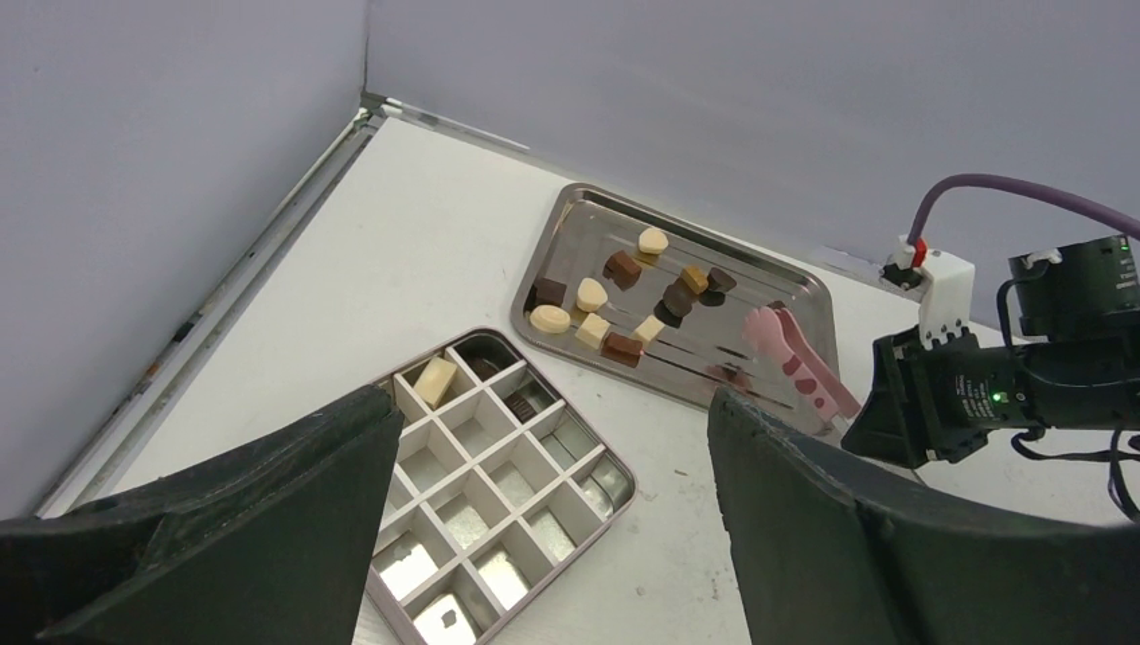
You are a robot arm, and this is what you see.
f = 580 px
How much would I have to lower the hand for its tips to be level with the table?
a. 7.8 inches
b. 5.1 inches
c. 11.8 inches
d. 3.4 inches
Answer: c
